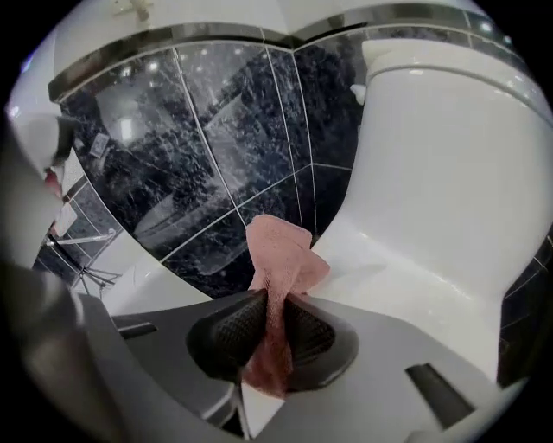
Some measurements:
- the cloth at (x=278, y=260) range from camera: 11.6cm.
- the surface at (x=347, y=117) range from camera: 27.3cm.
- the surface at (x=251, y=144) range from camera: 28.5cm.
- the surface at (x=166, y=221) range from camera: 22.2cm.
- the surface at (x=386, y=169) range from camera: 15.3cm.
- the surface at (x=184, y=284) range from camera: 30.1cm.
